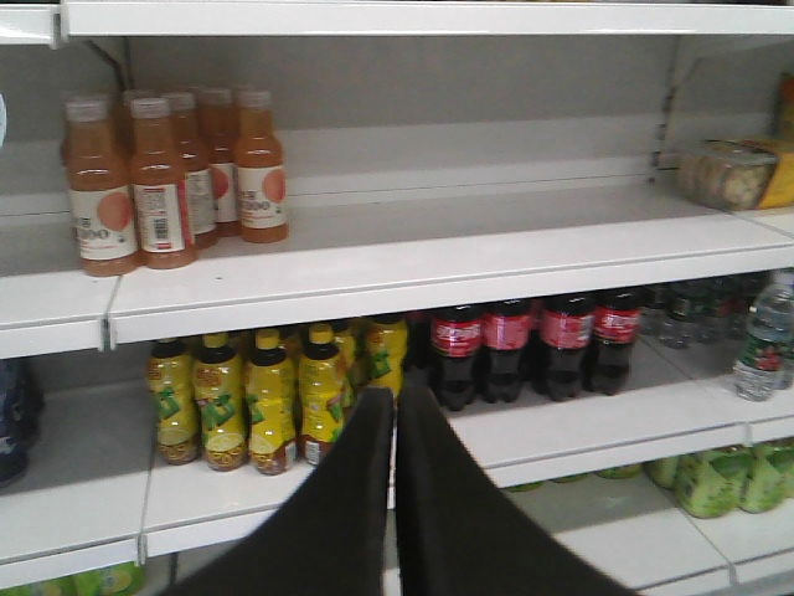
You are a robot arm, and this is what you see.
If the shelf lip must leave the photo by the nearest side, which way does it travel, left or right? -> left
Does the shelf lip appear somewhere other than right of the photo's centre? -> yes
